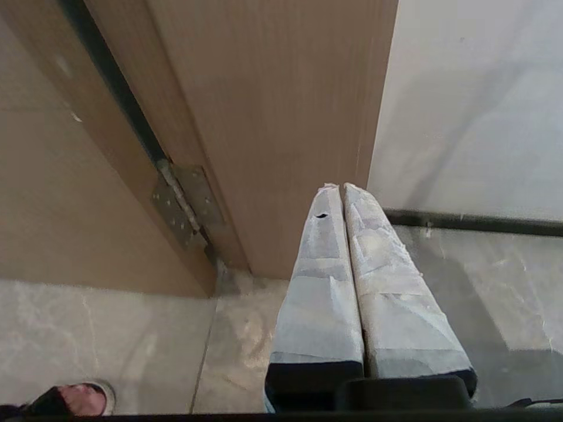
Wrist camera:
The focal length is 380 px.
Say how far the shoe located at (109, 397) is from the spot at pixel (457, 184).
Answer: It's about 72.7 centimetres.
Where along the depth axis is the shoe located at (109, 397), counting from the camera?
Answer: I'd say 67.0 centimetres.
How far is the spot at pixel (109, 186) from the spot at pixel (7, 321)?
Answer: 55.7 centimetres or so.
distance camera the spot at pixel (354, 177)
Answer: 44.3 centimetres or so.
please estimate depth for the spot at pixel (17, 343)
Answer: Close to 75.6 centimetres.
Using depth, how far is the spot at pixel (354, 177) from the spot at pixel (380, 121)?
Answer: I'd say 18.6 centimetres.
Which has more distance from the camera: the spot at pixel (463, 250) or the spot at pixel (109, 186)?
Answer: I'd go with the spot at pixel (463, 250).
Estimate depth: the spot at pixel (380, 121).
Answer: Maybe 58.5 centimetres.
